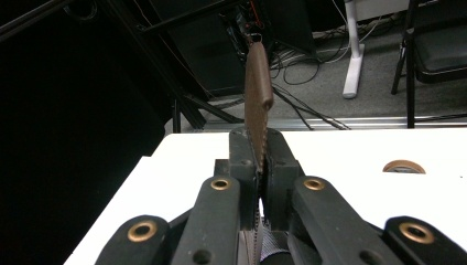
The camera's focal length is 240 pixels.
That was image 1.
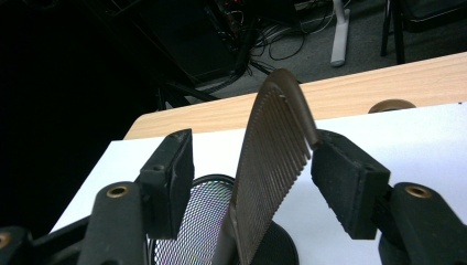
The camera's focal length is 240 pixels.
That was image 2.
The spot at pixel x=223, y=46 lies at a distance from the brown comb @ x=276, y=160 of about 62.4 inches.
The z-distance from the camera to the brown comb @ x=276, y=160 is 2.7 inches.
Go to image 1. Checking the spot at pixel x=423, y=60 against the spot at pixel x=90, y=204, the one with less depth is the spot at pixel x=423, y=60.
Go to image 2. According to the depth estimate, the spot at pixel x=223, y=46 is 61.1 inches from the camera.
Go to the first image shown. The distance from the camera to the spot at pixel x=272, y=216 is 3.2 inches.
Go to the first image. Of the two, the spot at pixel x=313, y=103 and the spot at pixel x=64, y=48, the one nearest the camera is the spot at pixel x=64, y=48.
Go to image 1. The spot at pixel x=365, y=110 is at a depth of 48.3 inches.
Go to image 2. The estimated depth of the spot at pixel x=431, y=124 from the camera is 8.9 inches.
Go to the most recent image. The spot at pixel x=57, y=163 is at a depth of 42.3 inches.
